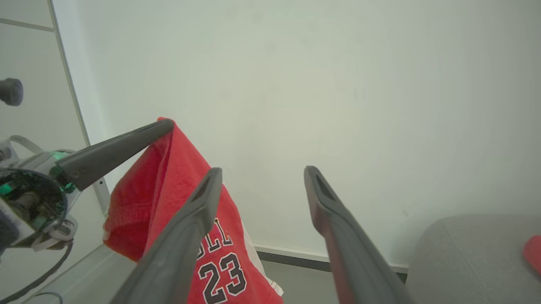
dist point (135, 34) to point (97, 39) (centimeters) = 17.4
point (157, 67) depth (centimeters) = 66.0
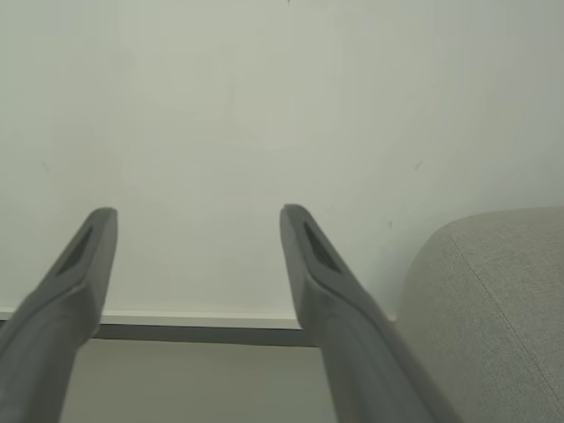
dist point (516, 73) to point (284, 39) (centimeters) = 29.6
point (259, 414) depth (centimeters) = 63.7
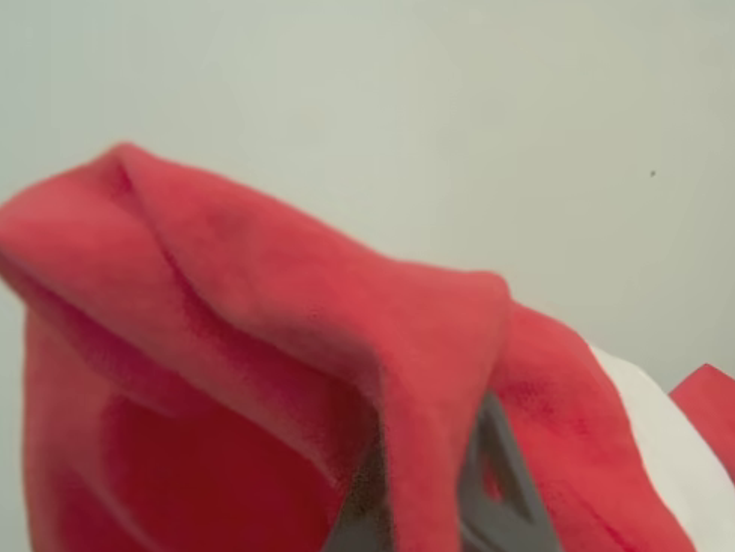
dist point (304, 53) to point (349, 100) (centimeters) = 4.7
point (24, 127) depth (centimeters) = 57.1
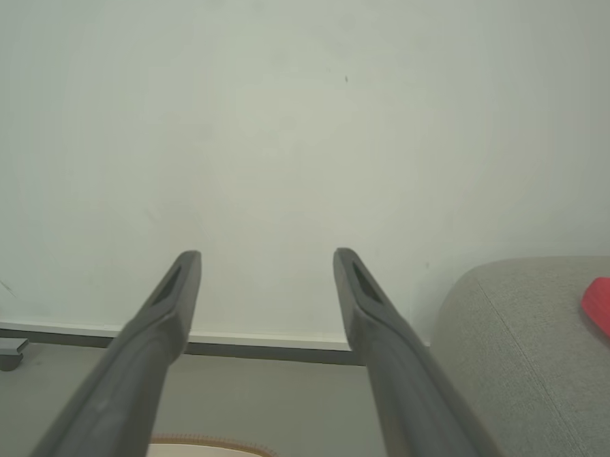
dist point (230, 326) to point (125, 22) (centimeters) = 60.5
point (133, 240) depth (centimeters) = 67.5
